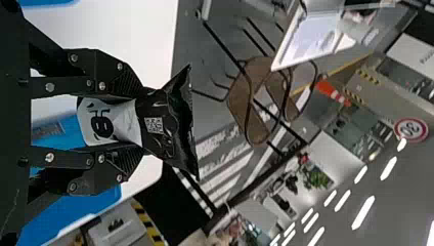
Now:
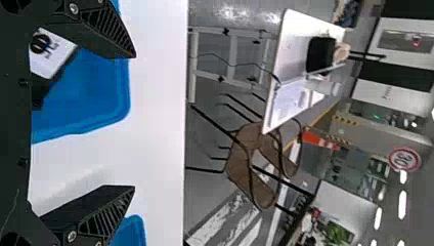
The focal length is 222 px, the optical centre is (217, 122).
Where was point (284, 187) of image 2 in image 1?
[282, 128]
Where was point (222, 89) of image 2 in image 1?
[242, 10]
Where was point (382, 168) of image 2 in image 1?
[385, 132]
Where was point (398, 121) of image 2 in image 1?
[424, 90]
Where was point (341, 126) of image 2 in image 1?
[361, 83]
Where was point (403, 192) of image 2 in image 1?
[395, 158]
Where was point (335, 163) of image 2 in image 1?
[340, 118]
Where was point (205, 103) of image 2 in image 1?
[219, 22]
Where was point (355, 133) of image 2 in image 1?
[373, 93]
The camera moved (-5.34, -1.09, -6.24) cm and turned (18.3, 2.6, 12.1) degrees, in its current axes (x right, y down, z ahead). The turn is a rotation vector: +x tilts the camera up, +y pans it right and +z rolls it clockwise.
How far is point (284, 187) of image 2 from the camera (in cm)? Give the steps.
Match in image 1: (282, 128)
Lens distortion: small
Corrected for the turn = (282, 128) rotated by (-18.3, -2.6, -12.1) degrees = (282, 187)
Disparity in x = 282 - 284 = -2 px, too small to triangulate
Depth by eye ≈ 530.3 cm
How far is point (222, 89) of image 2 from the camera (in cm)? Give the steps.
Match in image 1: (242, 10)
Lens distortion: small
Corrected for the turn = (242, 10) rotated by (-18.3, -2.6, -12.1) degrees = (215, 87)
Disparity in x = 215 - 222 = -7 px, too small to triangulate
Depth by eye ≈ 197.4 cm
